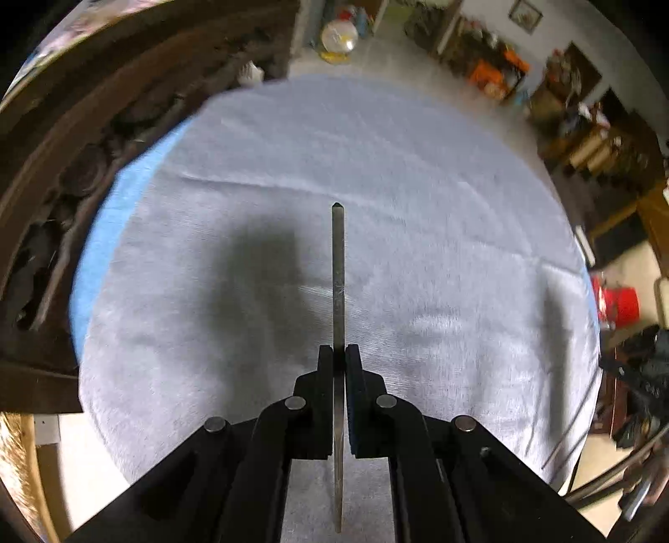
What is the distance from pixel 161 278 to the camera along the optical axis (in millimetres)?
209

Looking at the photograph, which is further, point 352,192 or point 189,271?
point 352,192

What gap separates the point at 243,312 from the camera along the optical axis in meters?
0.219

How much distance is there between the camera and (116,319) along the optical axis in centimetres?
18.4

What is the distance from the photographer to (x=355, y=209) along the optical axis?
0.283 meters

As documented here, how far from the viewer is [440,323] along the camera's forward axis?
0.258 m

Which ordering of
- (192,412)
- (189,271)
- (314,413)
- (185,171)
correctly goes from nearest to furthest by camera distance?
(314,413) → (192,412) → (189,271) → (185,171)

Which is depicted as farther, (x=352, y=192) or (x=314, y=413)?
(x=352, y=192)

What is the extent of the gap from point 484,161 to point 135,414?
2.177ft

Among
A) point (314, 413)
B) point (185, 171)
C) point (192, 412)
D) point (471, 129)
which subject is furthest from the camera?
point (471, 129)

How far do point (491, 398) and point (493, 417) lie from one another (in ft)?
0.083

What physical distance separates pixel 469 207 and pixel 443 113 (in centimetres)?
29.9

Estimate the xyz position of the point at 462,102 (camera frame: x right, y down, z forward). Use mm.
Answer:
(1393, -1956, 1922)

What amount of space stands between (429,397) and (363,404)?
0.585 ft

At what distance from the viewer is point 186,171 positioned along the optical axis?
0.254 m

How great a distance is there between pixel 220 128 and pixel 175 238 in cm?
18.7

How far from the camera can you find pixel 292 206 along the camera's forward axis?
0.267 meters

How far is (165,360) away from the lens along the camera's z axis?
0.187 m

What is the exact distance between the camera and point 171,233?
226 millimetres

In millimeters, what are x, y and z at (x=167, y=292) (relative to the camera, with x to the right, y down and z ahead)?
(-156, 5, 207)

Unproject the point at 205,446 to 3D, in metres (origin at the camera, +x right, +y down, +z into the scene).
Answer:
(-0.040, 0.050, 0.062)

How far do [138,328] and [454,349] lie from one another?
1.061 ft
